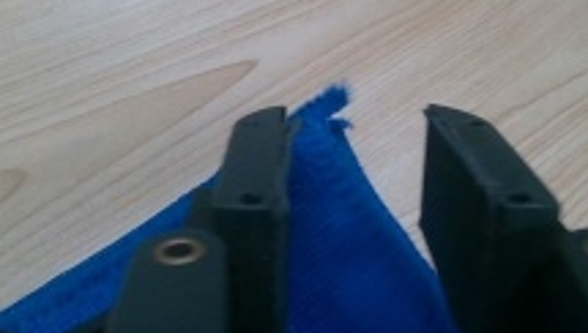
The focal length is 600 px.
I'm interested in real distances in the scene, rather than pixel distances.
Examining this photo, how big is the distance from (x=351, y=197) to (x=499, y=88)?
3.25 inches

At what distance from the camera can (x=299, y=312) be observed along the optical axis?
0.420 ft

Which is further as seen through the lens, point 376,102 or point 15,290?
point 376,102

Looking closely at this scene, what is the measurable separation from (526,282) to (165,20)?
0.447 ft

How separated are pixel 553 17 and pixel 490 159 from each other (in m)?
0.17

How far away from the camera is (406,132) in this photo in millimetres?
180

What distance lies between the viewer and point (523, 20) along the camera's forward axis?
0.22 metres

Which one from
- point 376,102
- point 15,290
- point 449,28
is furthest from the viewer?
point 449,28

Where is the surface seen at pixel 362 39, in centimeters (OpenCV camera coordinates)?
(2.3, -4.2, 19.5)

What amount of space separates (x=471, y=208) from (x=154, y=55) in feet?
0.38

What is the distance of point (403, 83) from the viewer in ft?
0.62

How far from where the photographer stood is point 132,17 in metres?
0.18

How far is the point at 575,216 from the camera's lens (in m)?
0.18

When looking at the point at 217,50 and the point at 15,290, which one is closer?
the point at 15,290

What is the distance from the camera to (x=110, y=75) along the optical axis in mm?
164

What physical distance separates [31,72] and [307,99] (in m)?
0.08

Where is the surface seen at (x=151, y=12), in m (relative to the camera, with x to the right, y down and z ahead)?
(-0.043, -0.047, 0.179)

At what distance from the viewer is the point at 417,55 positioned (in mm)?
197

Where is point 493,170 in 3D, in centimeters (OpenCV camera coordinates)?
(2.8, 0.0, 8.3)

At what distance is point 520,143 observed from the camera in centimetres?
19.0

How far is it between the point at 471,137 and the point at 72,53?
4.67 inches

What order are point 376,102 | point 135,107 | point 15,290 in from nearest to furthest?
point 15,290
point 135,107
point 376,102
